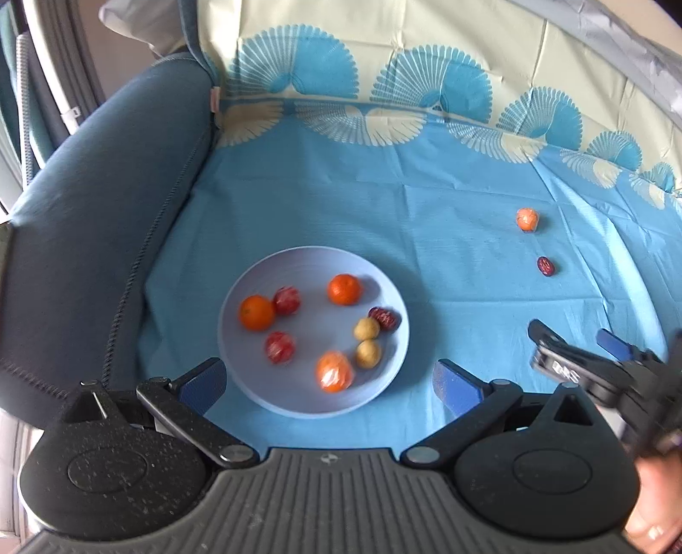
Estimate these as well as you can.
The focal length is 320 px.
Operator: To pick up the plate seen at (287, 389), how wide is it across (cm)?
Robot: I'd say 19.4 centimetres.
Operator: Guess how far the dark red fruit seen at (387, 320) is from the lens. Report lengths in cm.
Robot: Roughly 32.4 centimetres.
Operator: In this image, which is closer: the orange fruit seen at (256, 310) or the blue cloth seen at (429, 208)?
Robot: The orange fruit is closest.
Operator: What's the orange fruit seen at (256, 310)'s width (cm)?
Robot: About 3.8 centimetres across.
